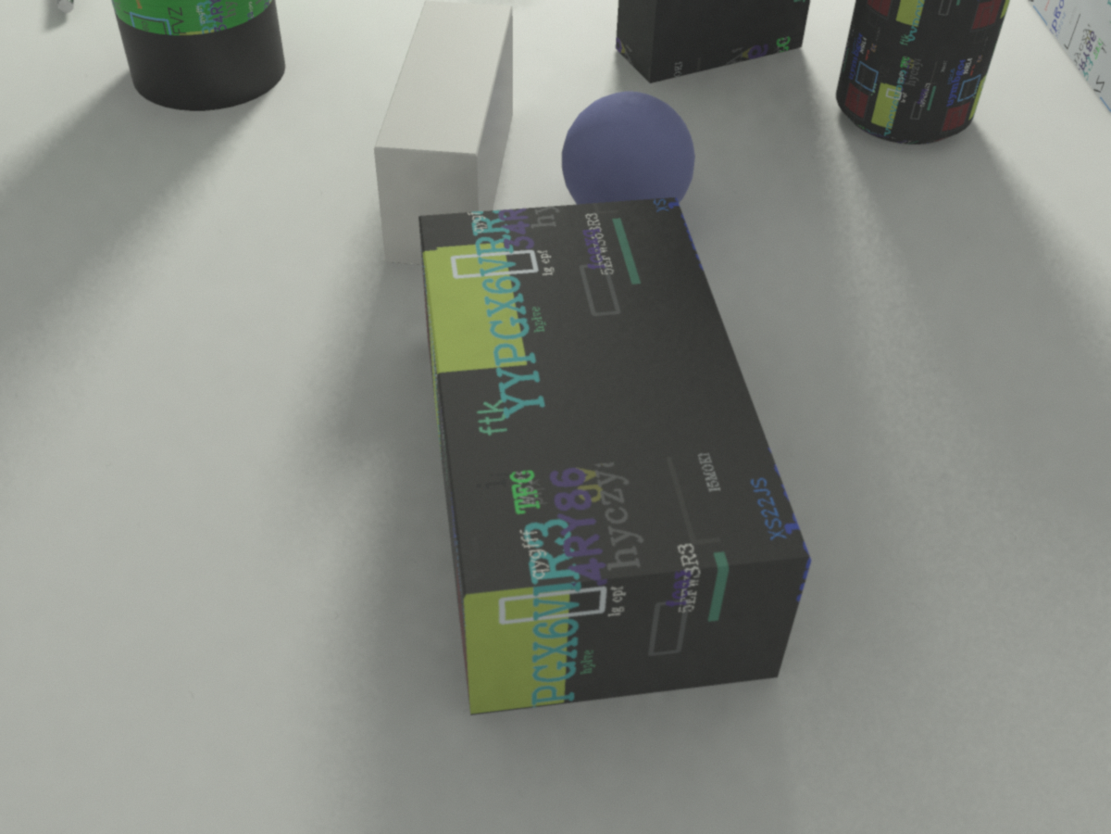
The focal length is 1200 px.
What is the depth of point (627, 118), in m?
0.483
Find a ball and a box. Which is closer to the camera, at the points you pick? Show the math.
Ball: pixel (628, 151), depth ≈ 48.1 cm
Box: pixel (600, 460), depth ≈ 34.7 cm
Depths: 34.7 < 48.1
Closer: box
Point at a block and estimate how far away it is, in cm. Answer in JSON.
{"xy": [445, 121], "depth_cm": 47.5}
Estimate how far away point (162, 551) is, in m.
0.396
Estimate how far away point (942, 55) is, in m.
0.533
